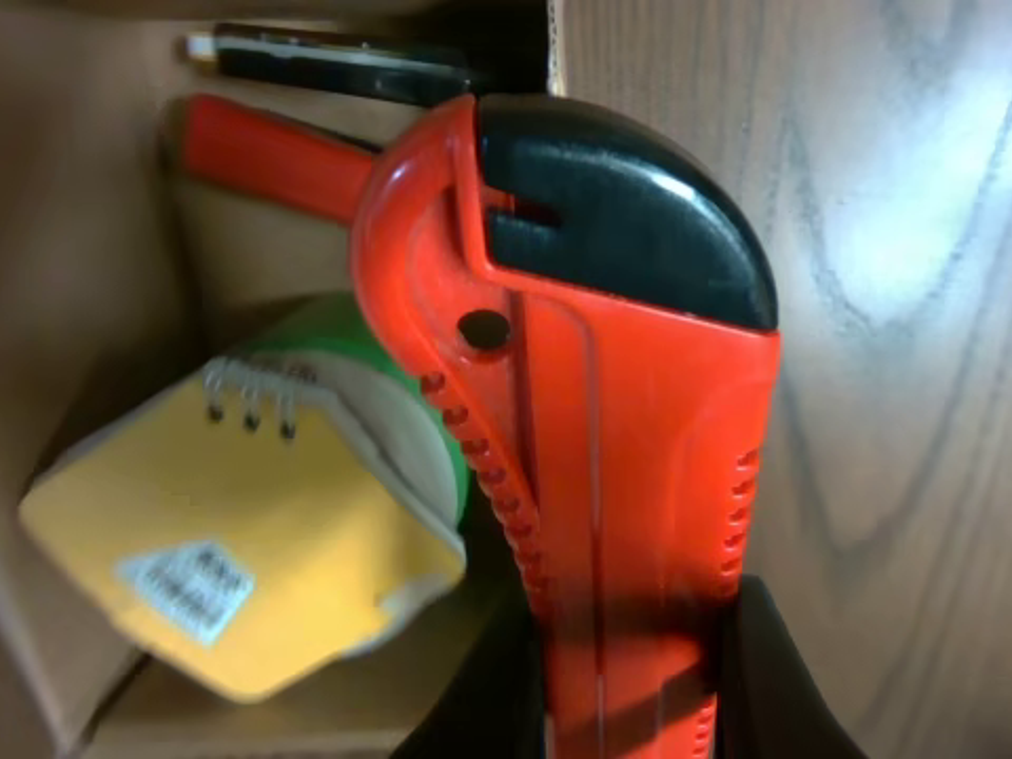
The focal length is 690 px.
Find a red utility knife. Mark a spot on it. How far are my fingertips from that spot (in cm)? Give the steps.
Where the fingertips would meet: at (603, 622), depth ≈ 9.5 cm
Red utility knife: at (545, 224), depth ≈ 5.8 cm
Ahead = object depth - fingertip depth = 5.8 - 9.5 = -3.7 cm
Right of the fingertips ≈ -0.5 cm
Down from the fingertips ≈ -4.7 cm
Distance = √(ahead² + right² + down²) = √((-3.7)² + (-0.5)² + (-4.7)²) = 6.0 cm
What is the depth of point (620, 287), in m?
0.060
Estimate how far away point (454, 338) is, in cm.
6.2
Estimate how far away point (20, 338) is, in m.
0.166
